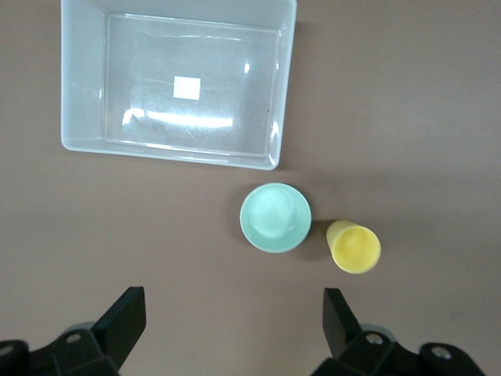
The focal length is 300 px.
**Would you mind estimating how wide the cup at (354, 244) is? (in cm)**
7.6cm wide.

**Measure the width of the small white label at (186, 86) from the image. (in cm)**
4.5cm

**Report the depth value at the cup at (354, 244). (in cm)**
Roughly 52.1cm.

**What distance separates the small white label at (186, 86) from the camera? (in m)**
Depth: 0.521m.

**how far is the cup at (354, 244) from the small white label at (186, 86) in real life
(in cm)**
Around 39.7cm.

